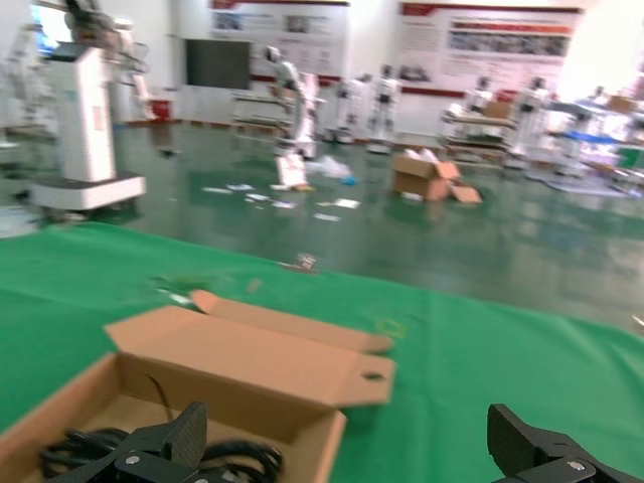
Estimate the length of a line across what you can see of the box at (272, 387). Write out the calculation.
Physical span ≈ 30.8 cm
Opposite edges: (64, 387), (390, 387)
Span in the image = 390 − 64 = 326 px
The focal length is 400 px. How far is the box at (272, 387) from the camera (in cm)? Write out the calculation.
Depth = focal length × physical span ÷ span in the image = 400 × 30.8 ÷ 326 = 37.8 cm
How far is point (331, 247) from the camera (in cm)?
289.3
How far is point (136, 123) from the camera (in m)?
6.073
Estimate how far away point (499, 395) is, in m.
0.471
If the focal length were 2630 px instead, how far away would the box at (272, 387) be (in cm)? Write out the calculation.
Depth = focal length × physical span ÷ span in the image = 2630 × 30.8 ÷ 326 = 248.5 cm
